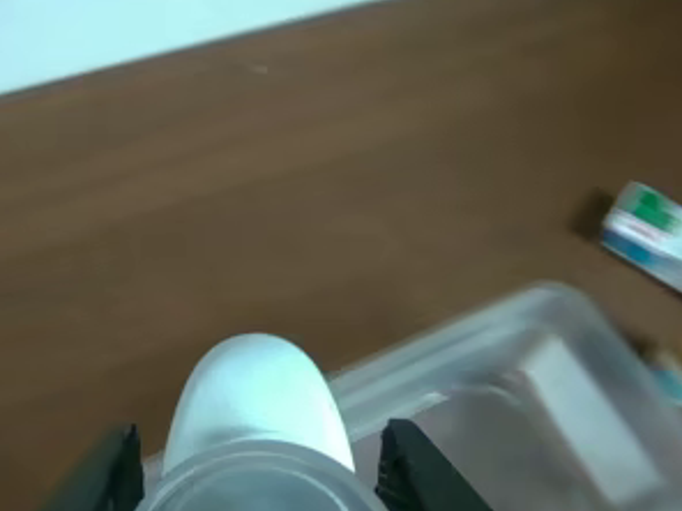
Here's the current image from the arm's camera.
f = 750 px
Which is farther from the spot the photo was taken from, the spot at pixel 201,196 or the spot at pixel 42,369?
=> The spot at pixel 201,196 is the more distant one.
